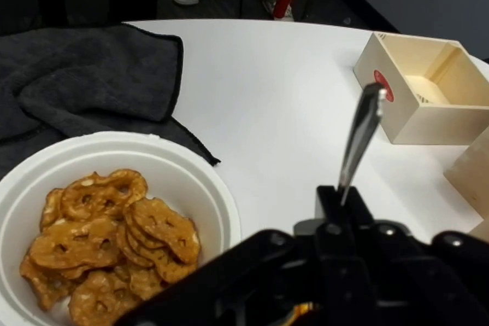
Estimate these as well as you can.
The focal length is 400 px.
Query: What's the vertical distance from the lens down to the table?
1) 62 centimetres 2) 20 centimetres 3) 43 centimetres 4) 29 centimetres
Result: 4
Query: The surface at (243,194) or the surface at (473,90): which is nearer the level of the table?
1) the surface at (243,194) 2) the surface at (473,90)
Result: 1
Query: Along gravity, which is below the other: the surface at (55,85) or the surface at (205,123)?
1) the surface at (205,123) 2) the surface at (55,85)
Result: 1
